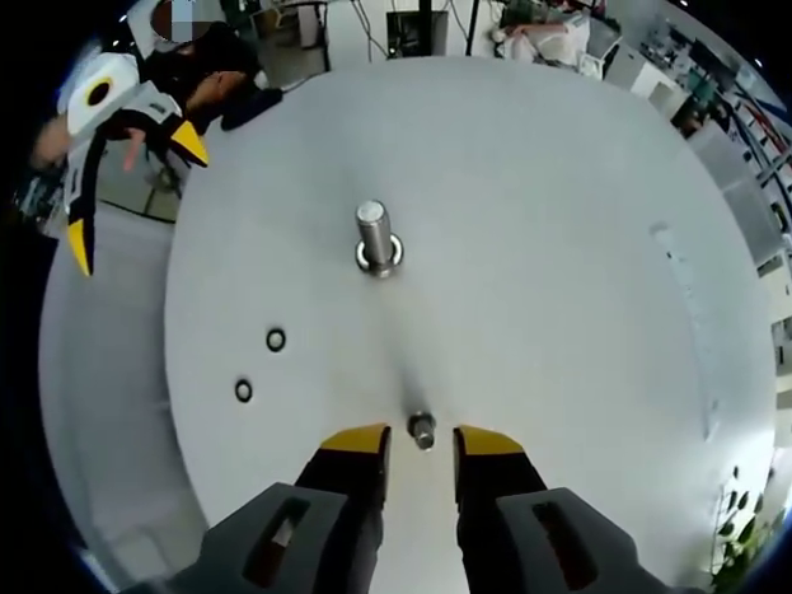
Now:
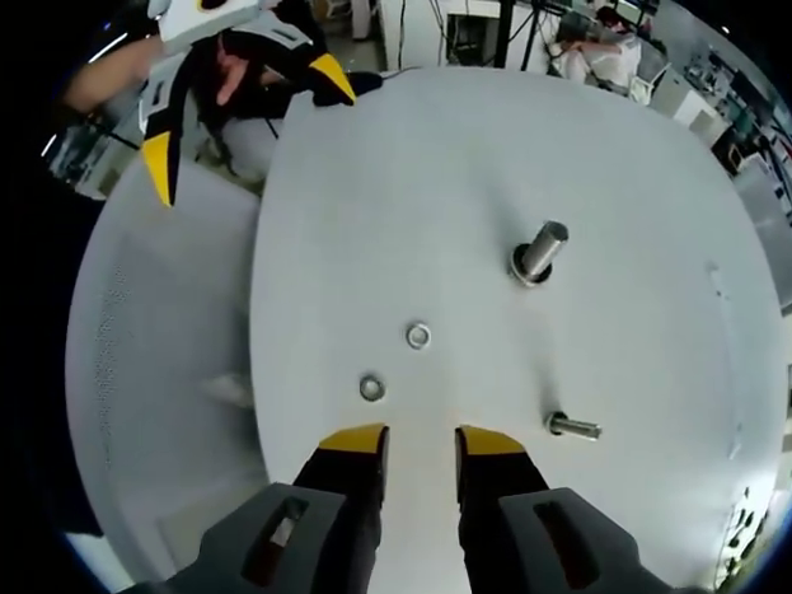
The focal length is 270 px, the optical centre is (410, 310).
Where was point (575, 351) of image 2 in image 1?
[445, 342]
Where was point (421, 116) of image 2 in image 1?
[307, 123]
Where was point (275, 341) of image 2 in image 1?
[179, 355]
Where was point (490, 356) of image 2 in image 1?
[341, 354]
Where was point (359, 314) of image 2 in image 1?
[232, 324]
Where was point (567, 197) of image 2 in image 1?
[447, 174]
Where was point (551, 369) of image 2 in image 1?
[413, 364]
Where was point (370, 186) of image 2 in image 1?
[250, 203]
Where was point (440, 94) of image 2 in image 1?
[332, 97]
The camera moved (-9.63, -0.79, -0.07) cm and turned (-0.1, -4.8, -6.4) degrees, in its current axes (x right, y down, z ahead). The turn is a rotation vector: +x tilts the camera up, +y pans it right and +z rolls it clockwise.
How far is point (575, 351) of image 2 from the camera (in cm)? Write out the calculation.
Same point in image 1: (445, 342)
Lens distortion: too large to triangulate
Depth ≈ 19.0 cm
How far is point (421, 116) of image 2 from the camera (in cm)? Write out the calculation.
Same point in image 1: (307, 123)
Lens distortion: too large to triangulate
Depth ≈ 27.9 cm
